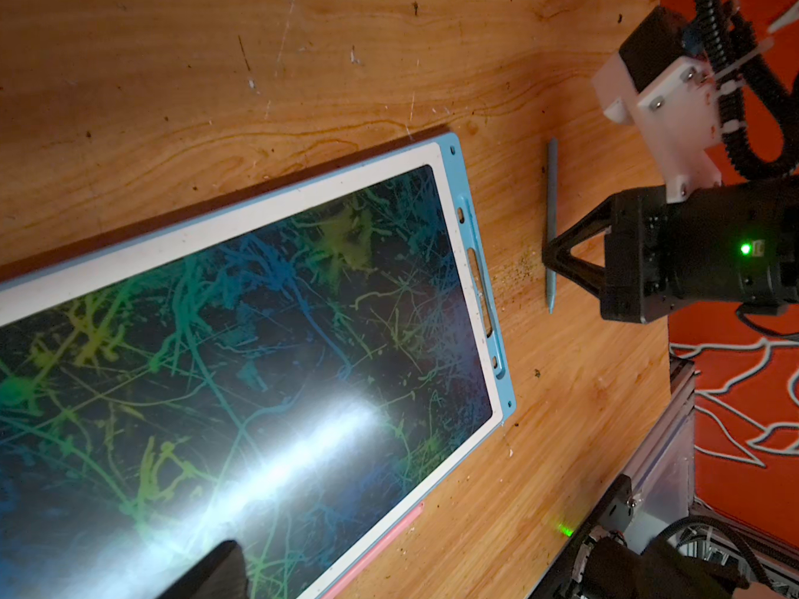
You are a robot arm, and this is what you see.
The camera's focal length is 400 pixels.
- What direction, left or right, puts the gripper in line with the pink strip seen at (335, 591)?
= left
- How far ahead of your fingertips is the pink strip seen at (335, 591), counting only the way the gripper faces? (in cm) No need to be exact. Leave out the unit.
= 8
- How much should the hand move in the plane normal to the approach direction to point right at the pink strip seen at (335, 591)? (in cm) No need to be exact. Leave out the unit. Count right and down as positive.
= -6, 14
